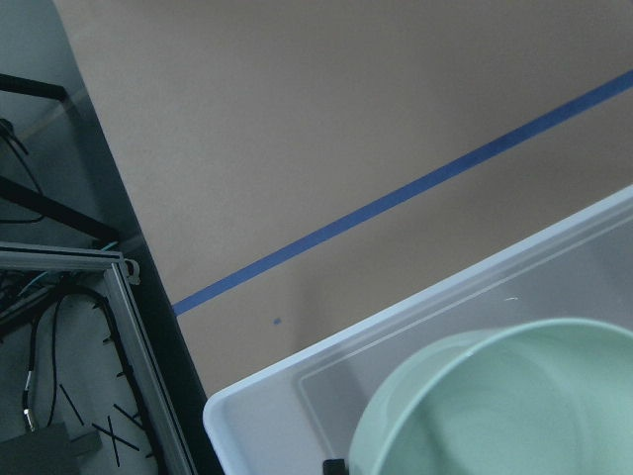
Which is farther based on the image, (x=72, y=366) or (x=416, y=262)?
(x=72, y=366)

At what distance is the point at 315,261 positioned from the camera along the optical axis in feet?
1.106

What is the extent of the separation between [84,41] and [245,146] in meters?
0.201

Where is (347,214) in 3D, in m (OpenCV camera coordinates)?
(0.022, -0.019, 0.333)

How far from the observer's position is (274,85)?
35.9 centimetres

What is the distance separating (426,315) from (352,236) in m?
0.075

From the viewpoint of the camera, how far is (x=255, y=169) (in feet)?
1.174

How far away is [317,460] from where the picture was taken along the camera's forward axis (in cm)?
32.3

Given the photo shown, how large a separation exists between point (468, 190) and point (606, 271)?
0.096 m

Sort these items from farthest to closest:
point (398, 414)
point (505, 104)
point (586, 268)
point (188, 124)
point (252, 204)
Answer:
point (188, 124) > point (252, 204) > point (505, 104) > point (586, 268) > point (398, 414)

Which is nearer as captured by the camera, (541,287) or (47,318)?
(541,287)

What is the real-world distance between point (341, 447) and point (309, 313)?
0.095 metres

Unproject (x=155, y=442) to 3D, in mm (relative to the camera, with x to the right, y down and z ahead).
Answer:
(-405, 509, 1155)

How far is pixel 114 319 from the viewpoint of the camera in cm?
122.6

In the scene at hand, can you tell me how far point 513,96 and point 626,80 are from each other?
6.6 centimetres

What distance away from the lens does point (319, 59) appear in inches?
13.77

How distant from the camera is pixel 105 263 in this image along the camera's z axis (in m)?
1.239

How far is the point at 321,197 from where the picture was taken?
13.38 inches

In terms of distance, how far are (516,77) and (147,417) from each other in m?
1.175

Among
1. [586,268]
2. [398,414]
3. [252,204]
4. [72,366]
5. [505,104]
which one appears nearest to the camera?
[398,414]

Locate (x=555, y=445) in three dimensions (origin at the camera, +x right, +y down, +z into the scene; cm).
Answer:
(10.7, 9.2, 20.5)

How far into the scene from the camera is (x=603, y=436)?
0.632ft
